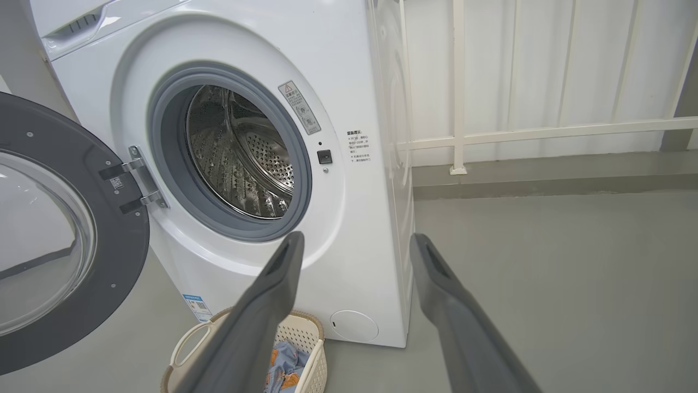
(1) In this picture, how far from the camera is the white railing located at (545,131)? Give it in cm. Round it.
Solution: 99 centimeters.
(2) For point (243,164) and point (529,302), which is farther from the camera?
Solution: Point (243,164).
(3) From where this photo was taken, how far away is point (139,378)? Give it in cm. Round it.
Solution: 63 centimeters.
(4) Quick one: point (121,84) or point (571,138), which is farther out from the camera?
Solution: Point (571,138).
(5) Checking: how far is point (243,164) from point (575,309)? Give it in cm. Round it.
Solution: 94 centimeters.
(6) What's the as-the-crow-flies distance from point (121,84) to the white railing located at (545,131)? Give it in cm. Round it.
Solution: 127 centimeters.
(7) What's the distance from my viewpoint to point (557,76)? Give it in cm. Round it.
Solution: 94 centimeters.
